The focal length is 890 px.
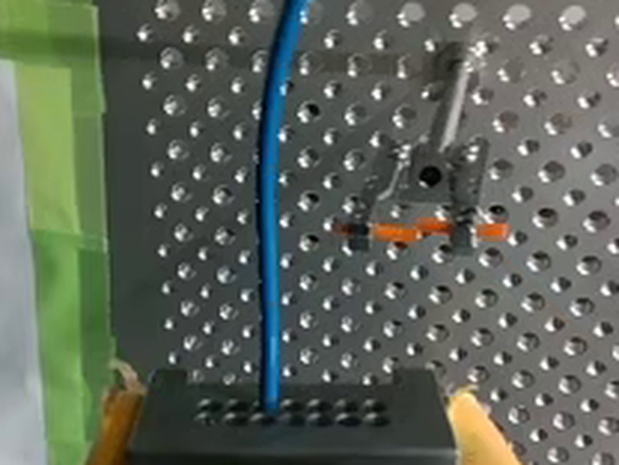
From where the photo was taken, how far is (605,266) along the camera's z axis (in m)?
0.383

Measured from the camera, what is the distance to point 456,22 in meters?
0.357

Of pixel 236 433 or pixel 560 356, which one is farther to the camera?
pixel 560 356

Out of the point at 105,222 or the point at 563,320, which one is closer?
the point at 563,320

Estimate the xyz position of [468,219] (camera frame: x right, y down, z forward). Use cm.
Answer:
(3.9, -0.3, 22.0)

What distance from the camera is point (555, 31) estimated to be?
1.148ft

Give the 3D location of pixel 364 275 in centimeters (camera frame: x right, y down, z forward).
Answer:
(2.5, 2.0, 40.8)

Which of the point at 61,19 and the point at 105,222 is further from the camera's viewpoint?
the point at 105,222

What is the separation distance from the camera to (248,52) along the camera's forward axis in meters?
0.377

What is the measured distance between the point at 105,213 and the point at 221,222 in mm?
57

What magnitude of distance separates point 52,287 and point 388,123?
0.625ft

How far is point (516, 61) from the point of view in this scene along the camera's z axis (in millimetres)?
358

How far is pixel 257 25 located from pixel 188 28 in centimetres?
2.9

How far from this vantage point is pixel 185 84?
38.8 centimetres

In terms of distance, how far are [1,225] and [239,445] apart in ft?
1.187

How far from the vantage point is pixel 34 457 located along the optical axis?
19.63 inches

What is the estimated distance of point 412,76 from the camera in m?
0.368

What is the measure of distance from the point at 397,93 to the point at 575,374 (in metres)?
0.151

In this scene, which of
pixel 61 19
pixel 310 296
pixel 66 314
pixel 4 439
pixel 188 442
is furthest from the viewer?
pixel 4 439

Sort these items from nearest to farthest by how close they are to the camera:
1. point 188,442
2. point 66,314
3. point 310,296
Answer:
1. point 188,442
2. point 310,296
3. point 66,314

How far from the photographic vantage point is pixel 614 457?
42.0 cm

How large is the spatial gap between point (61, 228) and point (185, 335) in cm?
8.0

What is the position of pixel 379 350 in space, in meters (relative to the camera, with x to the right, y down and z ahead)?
(0.033, 0.056, 0.422)
